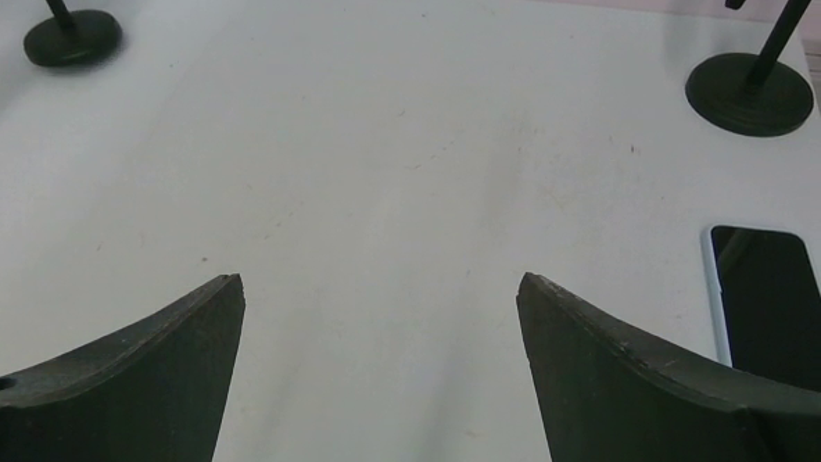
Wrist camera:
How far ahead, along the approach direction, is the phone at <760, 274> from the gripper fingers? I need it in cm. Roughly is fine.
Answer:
15 centimetres ahead.
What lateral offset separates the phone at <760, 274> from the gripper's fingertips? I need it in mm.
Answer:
Roughly 293 millimetres to the right.
